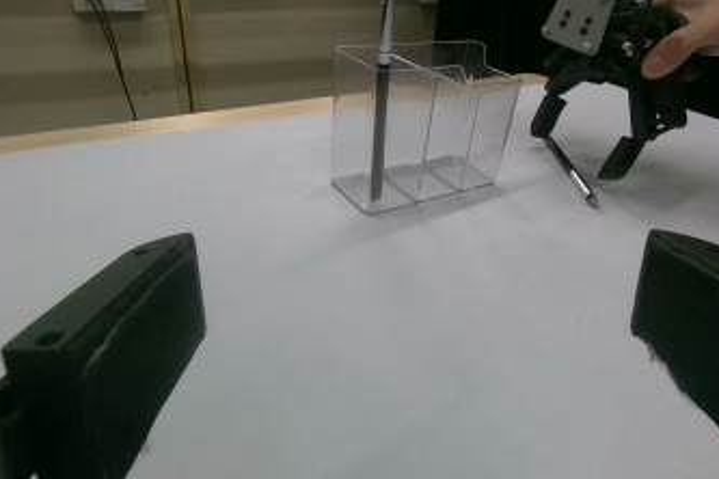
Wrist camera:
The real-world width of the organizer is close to 132 millimetres.
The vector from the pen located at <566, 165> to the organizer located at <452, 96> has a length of 165 millimetres.
